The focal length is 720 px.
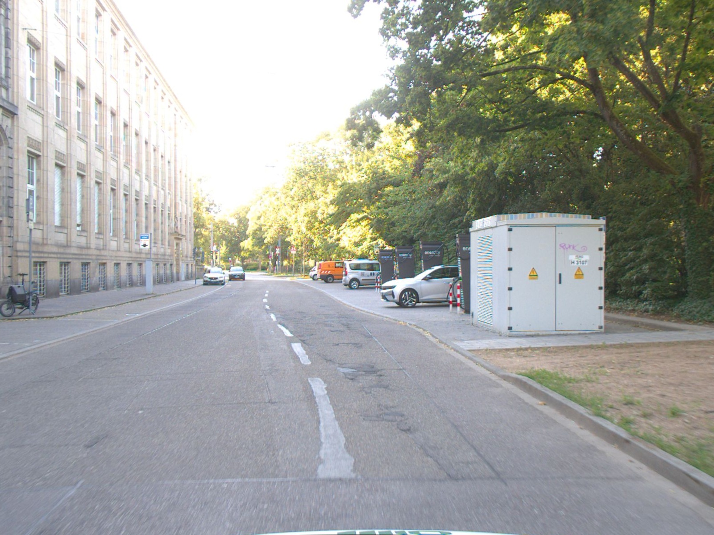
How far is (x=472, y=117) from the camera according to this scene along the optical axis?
2462 cm

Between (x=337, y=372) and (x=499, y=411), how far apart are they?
10.6ft

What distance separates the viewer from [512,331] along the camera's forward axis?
15144 millimetres

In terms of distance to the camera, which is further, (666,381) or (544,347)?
(544,347)

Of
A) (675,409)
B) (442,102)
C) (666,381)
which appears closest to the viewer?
(675,409)

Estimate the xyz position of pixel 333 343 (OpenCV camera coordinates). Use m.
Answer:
(-0.45, 1.41, 14.01)

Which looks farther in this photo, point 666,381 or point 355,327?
point 355,327

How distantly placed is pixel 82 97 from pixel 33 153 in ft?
27.1

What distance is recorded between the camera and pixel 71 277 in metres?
33.1

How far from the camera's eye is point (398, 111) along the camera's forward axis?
61.0 ft

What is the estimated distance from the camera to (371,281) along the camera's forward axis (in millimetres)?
48201

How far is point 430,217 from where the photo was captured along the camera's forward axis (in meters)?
44.1

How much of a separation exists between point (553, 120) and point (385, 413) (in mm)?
13107

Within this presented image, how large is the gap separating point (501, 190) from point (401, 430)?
25091mm

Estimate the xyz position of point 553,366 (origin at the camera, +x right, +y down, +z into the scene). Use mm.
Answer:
(2871, 1380, 10524)

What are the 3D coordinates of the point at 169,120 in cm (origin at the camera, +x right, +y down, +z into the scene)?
(-1627, -1215, 6241)

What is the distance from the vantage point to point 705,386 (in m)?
8.26

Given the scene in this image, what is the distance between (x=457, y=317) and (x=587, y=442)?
13968 mm

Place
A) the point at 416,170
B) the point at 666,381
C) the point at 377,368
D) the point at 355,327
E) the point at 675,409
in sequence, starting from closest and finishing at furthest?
the point at 675,409 < the point at 666,381 < the point at 377,368 < the point at 355,327 < the point at 416,170

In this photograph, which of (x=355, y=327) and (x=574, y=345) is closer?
(x=574, y=345)

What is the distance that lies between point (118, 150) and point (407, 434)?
131ft

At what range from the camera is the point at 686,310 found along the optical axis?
57.2 ft

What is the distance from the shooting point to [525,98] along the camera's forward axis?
2047 centimetres
